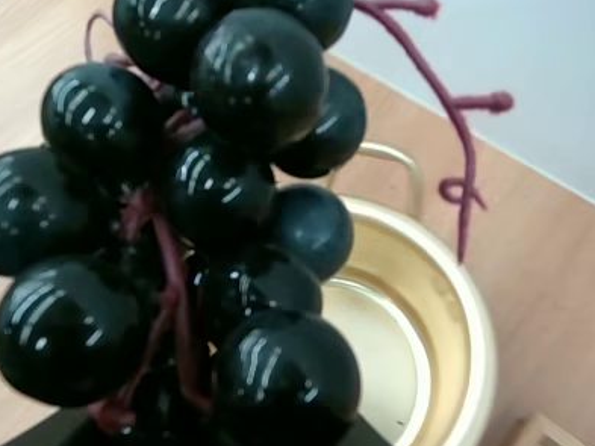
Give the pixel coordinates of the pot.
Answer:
(409, 327)

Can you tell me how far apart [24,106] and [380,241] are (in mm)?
314

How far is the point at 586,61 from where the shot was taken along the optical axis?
0.317 meters

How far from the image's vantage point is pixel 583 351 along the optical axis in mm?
344

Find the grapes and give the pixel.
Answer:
(193, 200)

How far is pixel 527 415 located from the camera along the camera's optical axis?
1.079 feet

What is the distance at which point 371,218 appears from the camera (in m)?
0.310

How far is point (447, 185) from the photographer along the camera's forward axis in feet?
1.250

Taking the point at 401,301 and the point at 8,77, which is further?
the point at 8,77

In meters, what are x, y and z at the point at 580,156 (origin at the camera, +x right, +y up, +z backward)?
(0.176, 0.041, -0.369)

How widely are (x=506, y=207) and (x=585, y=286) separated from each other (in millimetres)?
69

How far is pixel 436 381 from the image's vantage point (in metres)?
0.273

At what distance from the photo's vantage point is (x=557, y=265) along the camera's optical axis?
1.214 ft

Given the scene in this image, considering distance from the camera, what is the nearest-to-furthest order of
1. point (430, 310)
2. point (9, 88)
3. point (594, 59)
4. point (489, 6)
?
point (430, 310) < point (594, 59) < point (489, 6) < point (9, 88)

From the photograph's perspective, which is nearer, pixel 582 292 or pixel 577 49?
pixel 577 49

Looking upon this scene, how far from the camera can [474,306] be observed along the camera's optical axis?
28.3cm

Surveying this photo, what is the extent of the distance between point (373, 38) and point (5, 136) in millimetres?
285

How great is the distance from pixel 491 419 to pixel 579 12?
220 millimetres

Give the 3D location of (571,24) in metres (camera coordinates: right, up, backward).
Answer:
(0.141, 0.102, -0.307)
